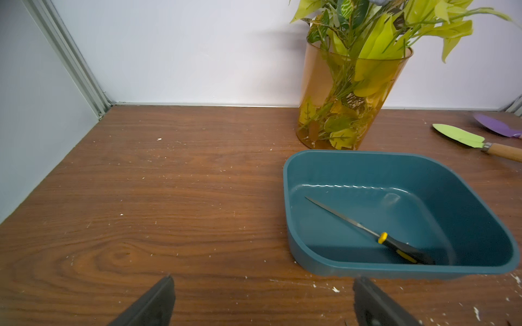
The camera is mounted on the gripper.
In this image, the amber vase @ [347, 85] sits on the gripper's right.
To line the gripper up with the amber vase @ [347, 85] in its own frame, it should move 13.9 centimetres to the right and 7.8 centimetres up.
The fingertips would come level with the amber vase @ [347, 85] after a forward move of 26.4 centimetres.
